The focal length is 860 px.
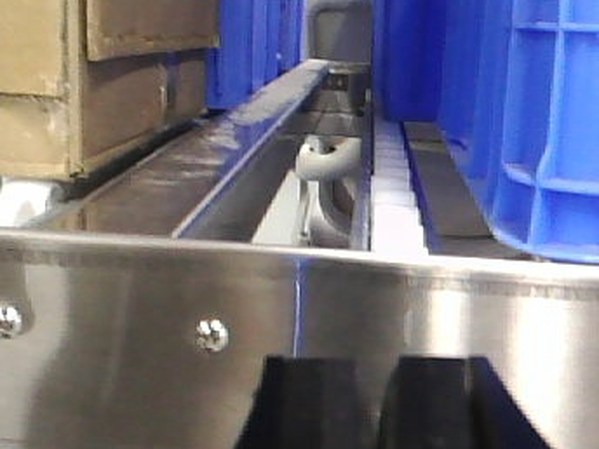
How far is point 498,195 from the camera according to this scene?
320 mm

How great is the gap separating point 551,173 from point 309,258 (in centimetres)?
10.0

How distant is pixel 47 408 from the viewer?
10.00 inches

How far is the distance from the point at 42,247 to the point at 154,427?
5.9cm

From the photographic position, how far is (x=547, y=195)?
0.29m

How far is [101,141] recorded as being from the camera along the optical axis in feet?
1.38

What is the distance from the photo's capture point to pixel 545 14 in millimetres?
288

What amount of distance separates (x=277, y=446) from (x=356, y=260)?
0.15 meters

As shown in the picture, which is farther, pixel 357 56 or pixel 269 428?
pixel 357 56

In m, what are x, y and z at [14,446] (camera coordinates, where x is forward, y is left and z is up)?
(0.258, 0.080, -0.063)

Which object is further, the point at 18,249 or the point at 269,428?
the point at 18,249

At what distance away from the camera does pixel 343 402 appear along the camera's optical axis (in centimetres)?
9.9

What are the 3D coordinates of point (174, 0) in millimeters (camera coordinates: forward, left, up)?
(521, 74, 134)

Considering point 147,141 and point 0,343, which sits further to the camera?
point 147,141

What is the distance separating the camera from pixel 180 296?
0.24m

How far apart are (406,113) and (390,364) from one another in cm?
49.0

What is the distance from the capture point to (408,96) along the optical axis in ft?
2.29
